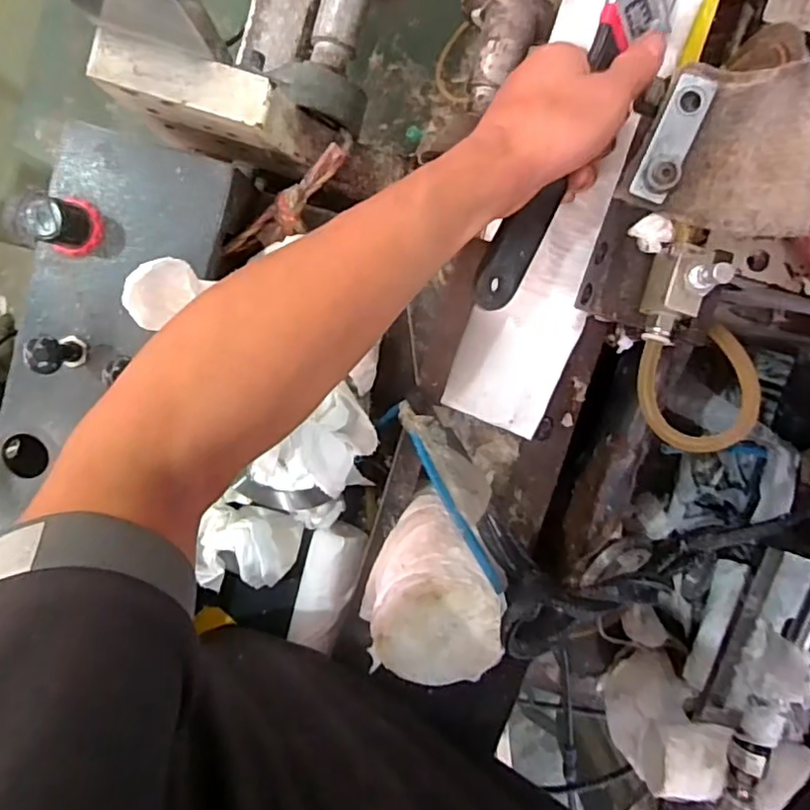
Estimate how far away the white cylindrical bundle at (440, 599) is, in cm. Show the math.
Edges: (431, 488), (431, 687)
True span: about 12.6 cm
Span in pixels = 687 - 488 = 199 px
Focal length: about 590 px
Depth = focal length * true span / span in pixels = 590 * 12.6 / 199 = 37.4 cm
